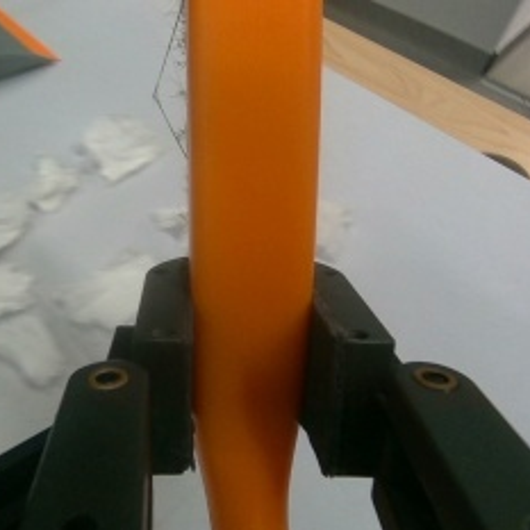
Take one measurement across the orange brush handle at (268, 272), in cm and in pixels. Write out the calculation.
True span ≈ 2.2 cm
Edges: (189, 272), (312, 272)
Span in pixels = 312 − 189 = 123 px
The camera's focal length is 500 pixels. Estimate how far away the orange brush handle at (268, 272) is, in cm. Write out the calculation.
Depth = focal length × true span / span in pixels = 500 × 2.2 / 123 = 8.9 cm
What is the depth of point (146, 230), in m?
0.298
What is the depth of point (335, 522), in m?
0.209
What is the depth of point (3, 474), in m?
0.064
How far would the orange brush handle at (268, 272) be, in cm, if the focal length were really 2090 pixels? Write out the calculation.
Depth = focal length × true span / span in pixels = 2090 × 2.2 / 123 = 37.4 cm
